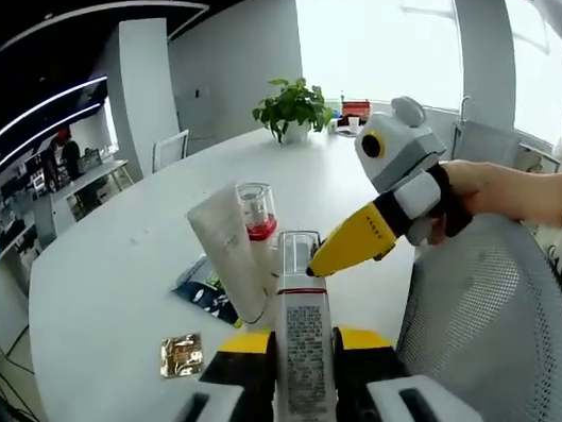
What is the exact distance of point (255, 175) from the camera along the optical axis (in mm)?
746

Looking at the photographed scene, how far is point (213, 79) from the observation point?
267.1 centimetres

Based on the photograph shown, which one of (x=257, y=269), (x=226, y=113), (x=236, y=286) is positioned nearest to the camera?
(x=236, y=286)

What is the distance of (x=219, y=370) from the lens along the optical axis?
2.68 inches

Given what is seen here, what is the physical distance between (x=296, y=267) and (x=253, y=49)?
298.5 centimetres

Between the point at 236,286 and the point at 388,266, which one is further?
the point at 388,266

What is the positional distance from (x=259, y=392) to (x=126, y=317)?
0.36 metres

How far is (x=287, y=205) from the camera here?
0.53 metres

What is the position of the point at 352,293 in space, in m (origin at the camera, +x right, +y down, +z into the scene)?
(0.099, 0.116, 0.288)

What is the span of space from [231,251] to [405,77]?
2.43 metres

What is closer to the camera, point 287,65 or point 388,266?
point 388,266

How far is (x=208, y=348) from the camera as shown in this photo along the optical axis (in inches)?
9.39

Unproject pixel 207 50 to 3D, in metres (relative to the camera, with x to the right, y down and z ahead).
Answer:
(-1.092, -2.289, 2.472)

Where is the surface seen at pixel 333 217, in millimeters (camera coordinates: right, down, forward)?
(110, 13, 465)

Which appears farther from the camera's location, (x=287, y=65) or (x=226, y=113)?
(x=226, y=113)

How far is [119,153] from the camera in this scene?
245.6 centimetres

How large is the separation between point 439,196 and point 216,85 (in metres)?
3.28

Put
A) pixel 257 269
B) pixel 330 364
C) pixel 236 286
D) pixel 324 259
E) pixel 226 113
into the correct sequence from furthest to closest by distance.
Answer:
pixel 226 113, pixel 257 269, pixel 236 286, pixel 324 259, pixel 330 364

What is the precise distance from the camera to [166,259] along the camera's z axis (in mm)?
408

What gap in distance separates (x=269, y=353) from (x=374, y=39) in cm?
258.9

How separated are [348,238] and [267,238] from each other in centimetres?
12.8

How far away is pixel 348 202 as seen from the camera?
0.51 metres

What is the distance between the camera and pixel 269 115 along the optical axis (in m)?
1.02
